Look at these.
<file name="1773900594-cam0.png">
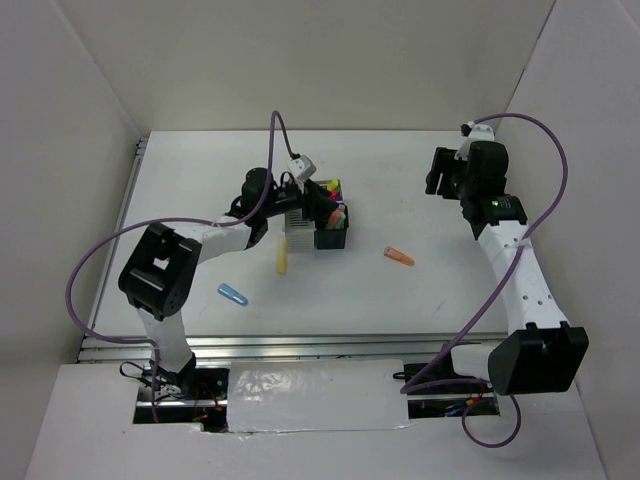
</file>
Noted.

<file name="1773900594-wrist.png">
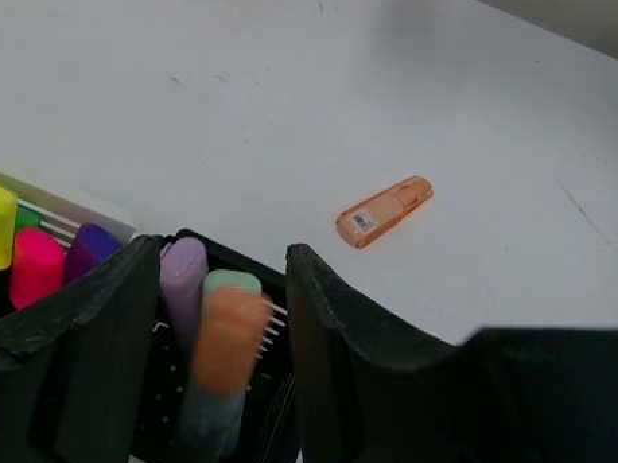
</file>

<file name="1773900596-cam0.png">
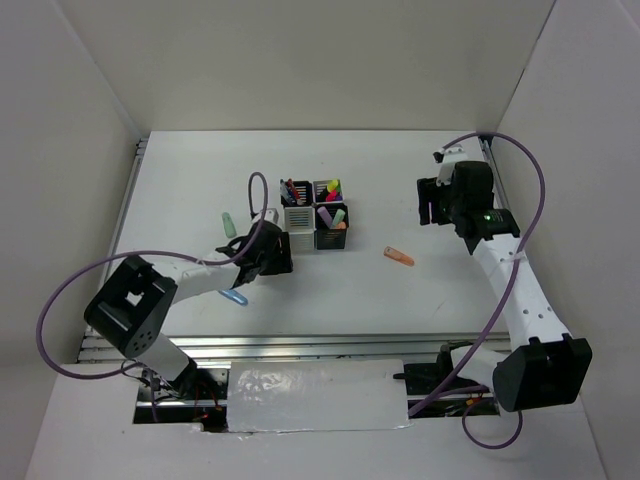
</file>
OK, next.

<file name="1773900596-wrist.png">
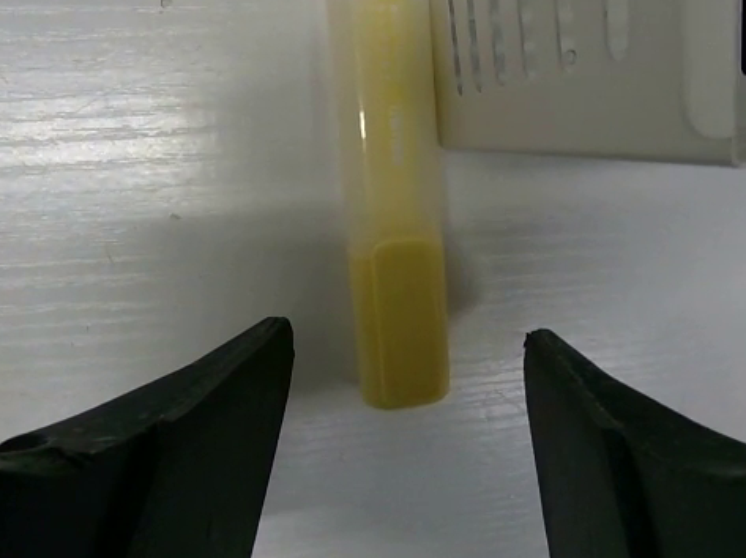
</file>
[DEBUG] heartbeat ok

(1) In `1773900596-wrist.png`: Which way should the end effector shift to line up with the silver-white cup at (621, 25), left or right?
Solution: right
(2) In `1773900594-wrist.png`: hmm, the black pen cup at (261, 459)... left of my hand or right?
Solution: right
